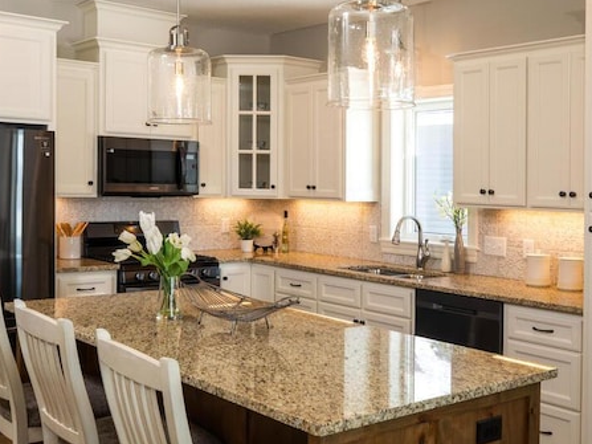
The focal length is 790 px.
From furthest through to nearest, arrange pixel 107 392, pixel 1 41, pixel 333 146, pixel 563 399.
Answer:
pixel 333 146, pixel 1 41, pixel 563 399, pixel 107 392

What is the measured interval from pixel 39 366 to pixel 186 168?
122 inches

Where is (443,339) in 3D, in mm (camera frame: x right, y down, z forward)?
(801, 642, 4307)

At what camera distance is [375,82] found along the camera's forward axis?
97.9 inches

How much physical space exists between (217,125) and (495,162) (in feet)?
7.65

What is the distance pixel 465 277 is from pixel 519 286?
457 mm

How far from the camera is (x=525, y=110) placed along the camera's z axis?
4.22m

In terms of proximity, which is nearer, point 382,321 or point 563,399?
point 563,399

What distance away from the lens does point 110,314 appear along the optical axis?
327 centimetres

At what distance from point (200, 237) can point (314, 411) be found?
434cm

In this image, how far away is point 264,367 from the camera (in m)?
2.40

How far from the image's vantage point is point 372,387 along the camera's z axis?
7.15ft

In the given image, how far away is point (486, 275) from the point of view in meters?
4.83

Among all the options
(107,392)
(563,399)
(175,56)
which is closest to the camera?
(107,392)

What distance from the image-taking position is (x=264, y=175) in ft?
19.6

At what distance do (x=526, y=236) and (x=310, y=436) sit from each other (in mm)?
3014

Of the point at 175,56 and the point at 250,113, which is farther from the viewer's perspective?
the point at 250,113

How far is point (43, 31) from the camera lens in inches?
185

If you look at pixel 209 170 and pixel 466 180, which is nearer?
pixel 466 180

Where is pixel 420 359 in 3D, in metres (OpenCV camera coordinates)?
(0.40, 0.44, 2.55)

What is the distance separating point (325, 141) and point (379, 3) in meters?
3.16

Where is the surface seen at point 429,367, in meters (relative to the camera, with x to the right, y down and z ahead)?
(0.41, 0.45, 2.43)

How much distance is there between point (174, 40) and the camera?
325 cm
